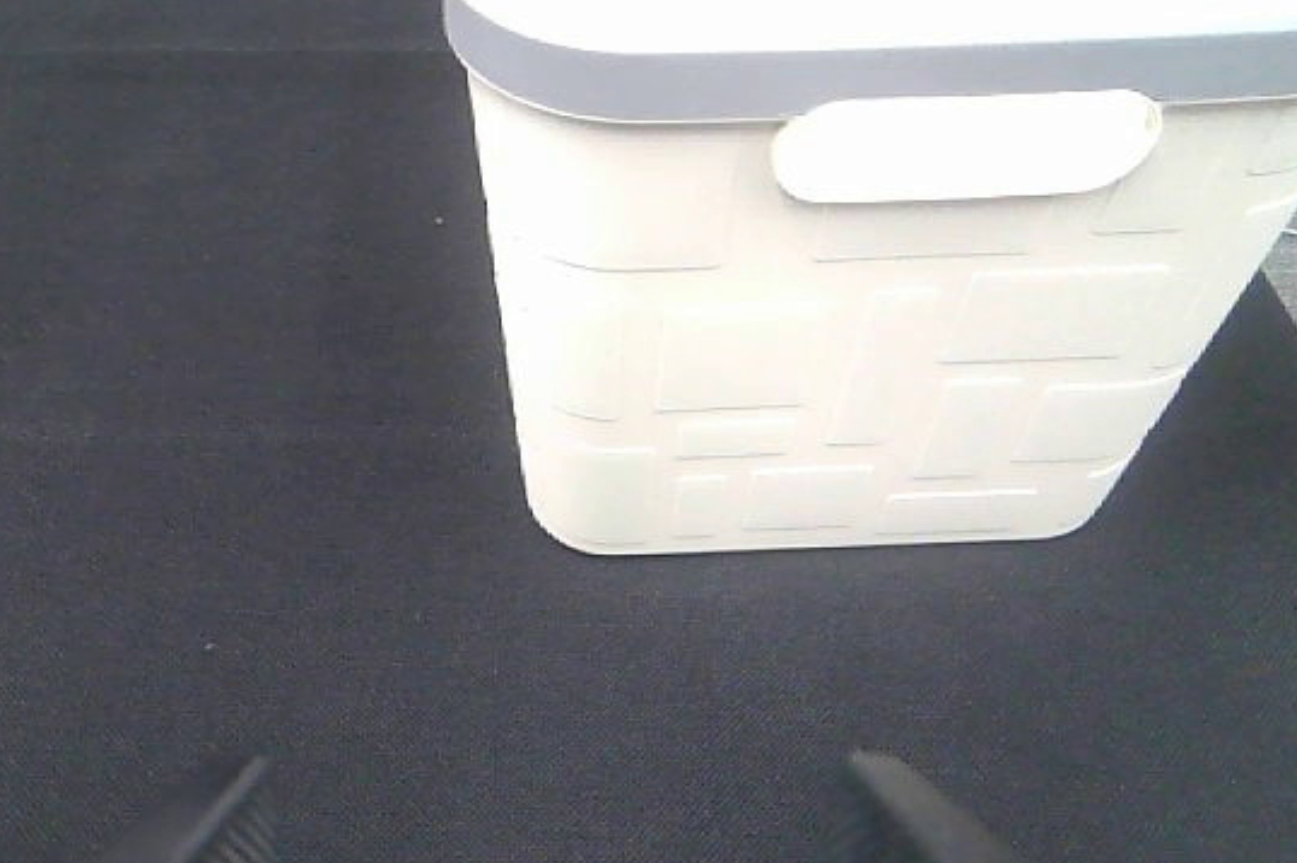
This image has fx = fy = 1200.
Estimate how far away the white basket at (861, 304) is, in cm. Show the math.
Real size ≈ 21.2 cm
Edge pixels: (495, 274), (1254, 274)
Apparent size = 1254 - 495 = 759 px
Depth = focal length × real size / apparent size = 1200 × 21.2 / 759 = 33.5 cm
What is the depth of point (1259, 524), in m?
0.462
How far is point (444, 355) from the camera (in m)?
0.517
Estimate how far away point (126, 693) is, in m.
0.413
